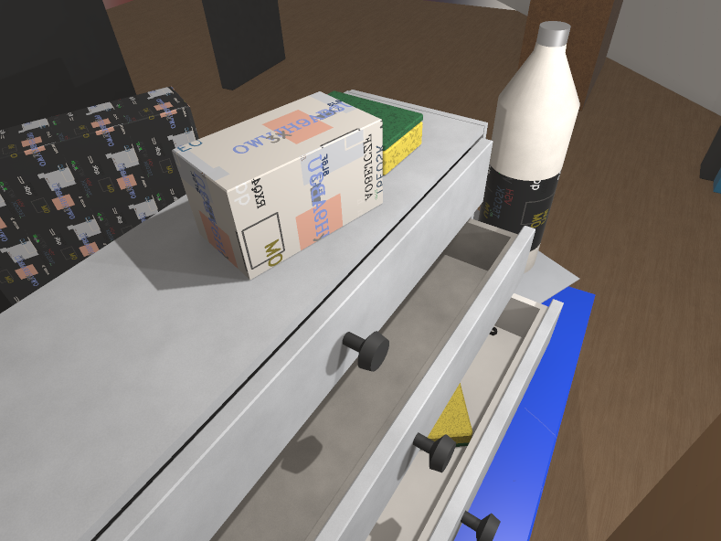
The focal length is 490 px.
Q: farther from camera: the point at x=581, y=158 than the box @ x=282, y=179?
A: Yes.
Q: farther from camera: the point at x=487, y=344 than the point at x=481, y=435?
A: Yes.
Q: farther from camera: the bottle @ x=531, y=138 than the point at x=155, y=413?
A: Yes.
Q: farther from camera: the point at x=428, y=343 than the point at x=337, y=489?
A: Yes.
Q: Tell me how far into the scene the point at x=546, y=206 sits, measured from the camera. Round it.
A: 60 centimetres.
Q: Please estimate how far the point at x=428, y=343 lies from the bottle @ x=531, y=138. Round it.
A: 25 centimetres.
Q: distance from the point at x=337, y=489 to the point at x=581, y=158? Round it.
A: 252 centimetres.
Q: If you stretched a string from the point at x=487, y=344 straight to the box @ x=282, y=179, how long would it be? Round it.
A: 37 centimetres.
